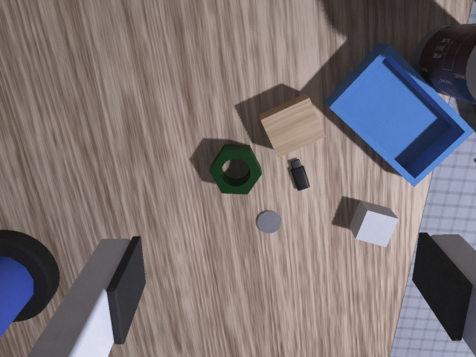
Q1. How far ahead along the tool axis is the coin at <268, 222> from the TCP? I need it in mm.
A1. 248 millimetres.

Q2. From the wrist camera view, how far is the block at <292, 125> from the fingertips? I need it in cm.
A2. 23.0 centimetres.

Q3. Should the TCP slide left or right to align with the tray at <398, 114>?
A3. Right.

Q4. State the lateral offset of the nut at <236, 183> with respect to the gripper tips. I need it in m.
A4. Left by 0.015 metres.

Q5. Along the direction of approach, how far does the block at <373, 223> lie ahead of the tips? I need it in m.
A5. 0.226 metres.

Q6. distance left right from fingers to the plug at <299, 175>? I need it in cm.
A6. Right by 4.1 centimetres.

